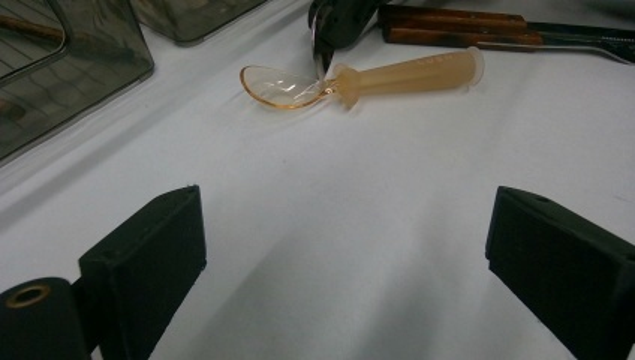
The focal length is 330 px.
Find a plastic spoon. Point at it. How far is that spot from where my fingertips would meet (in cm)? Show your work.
Where the fingertips would meet: at (345, 201), depth ≈ 11.4 cm
Plastic spoon: at (451, 71), depth ≈ 17.4 cm
Ahead = object depth - fingertip depth = 17.4 - 11.4 = 6.0 cm
Right of the fingertips ≈ 6.3 cm
Down from the fingertips ≈ -6.6 cm
Distance = √(ahead² + right² + down²) = √(6.0² + 6.3² + (-6.6)²) = 10.9 cm
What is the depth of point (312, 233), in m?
0.130
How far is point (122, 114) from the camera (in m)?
0.163
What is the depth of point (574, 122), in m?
0.175
